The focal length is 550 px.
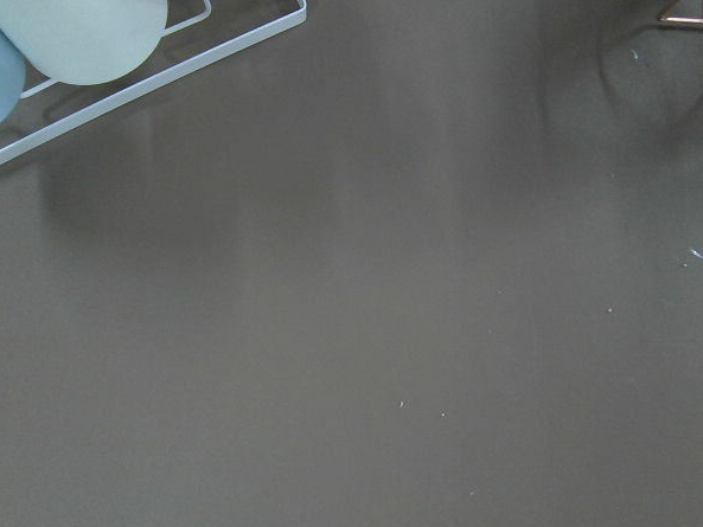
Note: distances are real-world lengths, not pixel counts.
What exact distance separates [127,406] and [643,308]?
1.102 feet

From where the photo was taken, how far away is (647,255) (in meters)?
0.37

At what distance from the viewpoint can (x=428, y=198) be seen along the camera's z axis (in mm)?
361

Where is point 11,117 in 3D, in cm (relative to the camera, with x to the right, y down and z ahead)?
(-21.2, -9.1, 34.2)

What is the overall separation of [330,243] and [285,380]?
3.58 inches

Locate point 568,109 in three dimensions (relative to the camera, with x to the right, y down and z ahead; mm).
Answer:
(146, -104, 374)

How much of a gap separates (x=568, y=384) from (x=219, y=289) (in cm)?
23.2

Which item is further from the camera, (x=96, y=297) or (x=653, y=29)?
(x=653, y=29)

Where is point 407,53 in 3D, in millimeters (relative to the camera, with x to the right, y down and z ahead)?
(37, -139, 368)

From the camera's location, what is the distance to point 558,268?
36.4cm

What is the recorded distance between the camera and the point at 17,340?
13.03 inches

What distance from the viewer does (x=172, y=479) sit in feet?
1.09

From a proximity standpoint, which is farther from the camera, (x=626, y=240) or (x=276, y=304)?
(x=626, y=240)

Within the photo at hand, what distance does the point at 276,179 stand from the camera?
1.160 feet

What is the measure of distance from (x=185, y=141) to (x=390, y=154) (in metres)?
0.13

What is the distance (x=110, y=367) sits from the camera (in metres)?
0.33

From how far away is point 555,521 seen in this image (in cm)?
34.9

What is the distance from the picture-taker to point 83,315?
13.22 inches

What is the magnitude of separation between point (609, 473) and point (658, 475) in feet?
0.11

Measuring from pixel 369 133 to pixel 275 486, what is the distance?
0.23 meters

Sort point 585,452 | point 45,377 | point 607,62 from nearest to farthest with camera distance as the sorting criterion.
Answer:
point 45,377 < point 585,452 < point 607,62

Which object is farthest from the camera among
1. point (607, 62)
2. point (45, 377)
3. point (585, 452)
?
point (607, 62)

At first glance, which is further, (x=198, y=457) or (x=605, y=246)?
(x=605, y=246)
